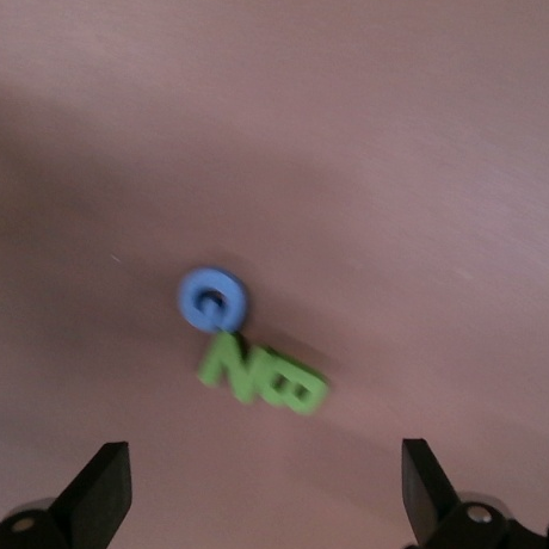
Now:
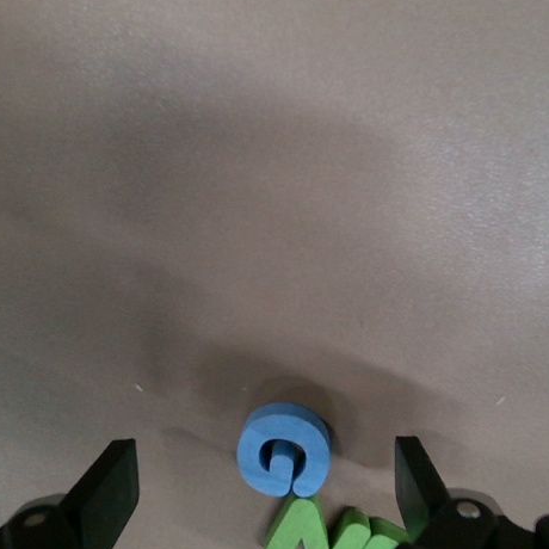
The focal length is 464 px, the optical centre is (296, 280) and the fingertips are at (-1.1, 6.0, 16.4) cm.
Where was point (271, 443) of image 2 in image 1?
[204, 294]
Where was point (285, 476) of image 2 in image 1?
[212, 315]
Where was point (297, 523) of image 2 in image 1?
[222, 349]
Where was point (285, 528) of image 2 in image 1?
[213, 353]
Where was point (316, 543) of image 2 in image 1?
[236, 366]
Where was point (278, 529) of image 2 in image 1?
[208, 356]
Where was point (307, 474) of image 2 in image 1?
[229, 315]
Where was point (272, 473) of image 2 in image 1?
[202, 312]
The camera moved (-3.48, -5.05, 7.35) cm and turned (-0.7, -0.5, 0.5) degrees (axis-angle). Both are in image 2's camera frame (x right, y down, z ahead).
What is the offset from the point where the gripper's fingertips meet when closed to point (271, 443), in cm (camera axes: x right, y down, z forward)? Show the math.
In image 1: (204, 294)
Lens distortion: small
Corrected for the turn = (204, 294) rotated by (0.7, 0.5, -0.5) degrees = (208, 289)
Disparity in y = 289 − 443 = -154 px
Pixels from centre = 289 − 280 = 9 px
Depth = (focal length × move down − pixels from centre × move ahead) ÷ disparity = (464 × (-5.05) − 9 × 7.35) ÷ (-154) = (-2343.2 − 66.15) ÷ (-154) = -2409.35 ÷ (-154) = 15.6 cm
Right of the camera = (x − centre x) × depth ÷ focal length = (271 − 296) × 15.6 ÷ 464 = -0.8 cm
Down from the camera = (y − centre y) × depth ÷ focal length = (443 − 280) × 15.6 ÷ 464 = 5.5 cm
From the fingertips = (right, down, depth) − fingertips = (-0.8, 5.5, 15.6) − (-1.1, 6.0, 16.4) = (0.3, -0.5, -0.8) cm
Would closing now pinch that exact spot? yes
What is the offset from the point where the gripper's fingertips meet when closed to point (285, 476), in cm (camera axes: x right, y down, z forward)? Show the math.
In image 1: (212, 315)
Lens distortion: small
Corrected for the turn = (212, 315) rotated by (0.7, 0.5, -0.5) degrees = (217, 310)
Disparity in y = 310 − 476 = -166 px
Pixels from centre = 310 − 280 = 30 px
Depth = (focal length × move down − pixels from centre × move ahead) ÷ disparity = (464 × (-5.05) − 30 × 7.35) ÷ (-166) = (-2343.2 − 220.5) ÷ (-166) = -2563.7 ÷ (-166) = 15.4 cm
Right of the camera = (x − centre x) × depth ÷ focal length = (285 − 296) × 15.4 ÷ 464 = -0.4 cm
Down from the camera = (y − centre y) × depth ÷ focal length = (476 − 280) × 15.4 ÷ 464 = 6.5 cm
From the fingertips = (right, down, depth) − fingertips = (-0.4, 6.5, 15.4) − (-1.1, 6.0, 16.4) = (0.7, 0.5, -1.0) cm
Would closing now pinch that exact spot? yes
